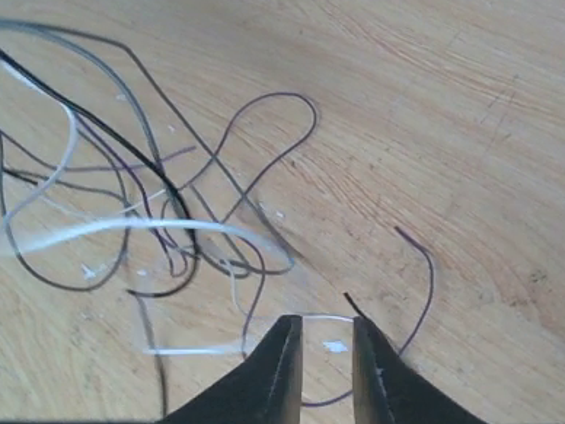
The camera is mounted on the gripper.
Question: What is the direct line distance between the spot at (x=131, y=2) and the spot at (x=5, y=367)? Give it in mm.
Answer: 347 mm

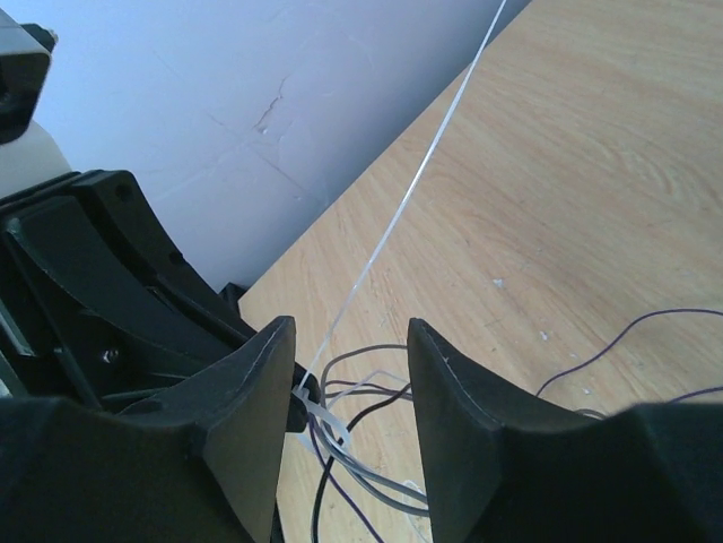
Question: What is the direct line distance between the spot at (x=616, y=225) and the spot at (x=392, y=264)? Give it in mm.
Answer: 226 mm

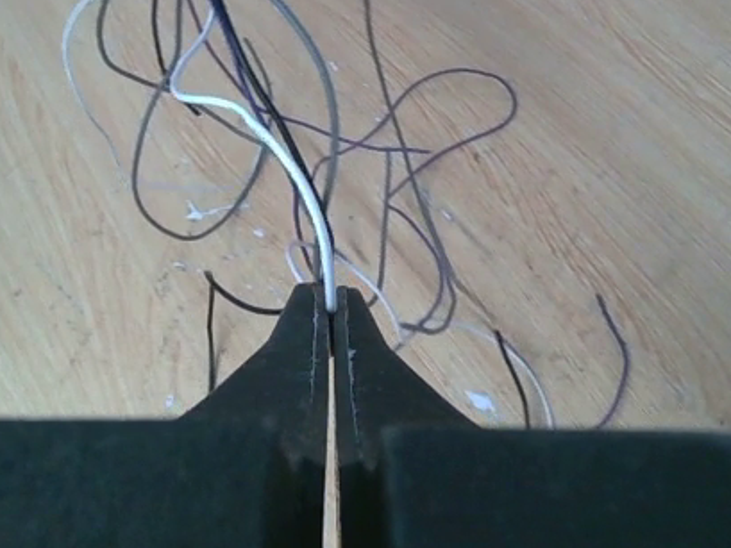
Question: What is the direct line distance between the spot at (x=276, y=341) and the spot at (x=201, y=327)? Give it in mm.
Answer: 302 mm

